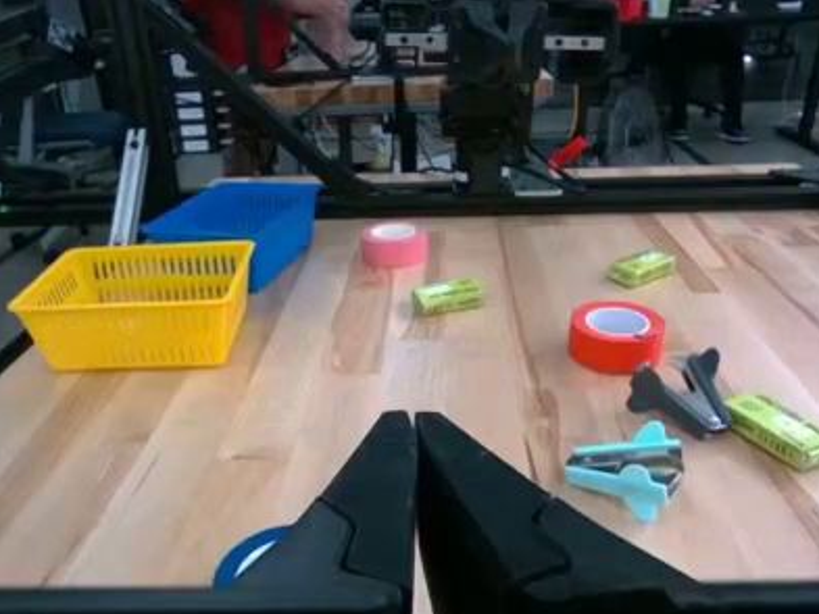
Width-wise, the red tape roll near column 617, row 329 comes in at 0.06 meters.
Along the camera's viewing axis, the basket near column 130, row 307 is 0.45 meters out.
